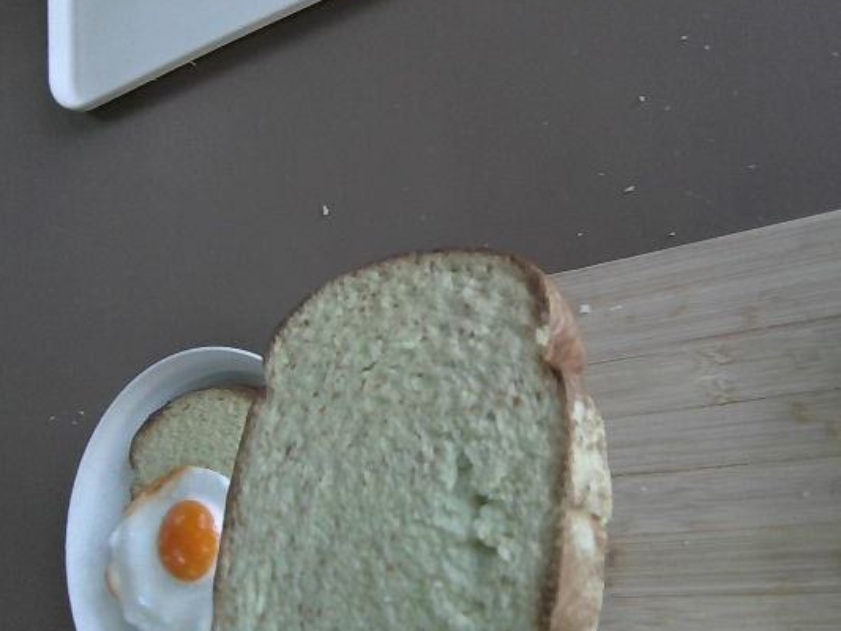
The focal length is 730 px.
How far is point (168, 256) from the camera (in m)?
0.44
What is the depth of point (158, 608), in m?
0.37
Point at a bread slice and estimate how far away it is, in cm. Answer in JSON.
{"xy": [417, 474], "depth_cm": 16.1}
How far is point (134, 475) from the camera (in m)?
0.41
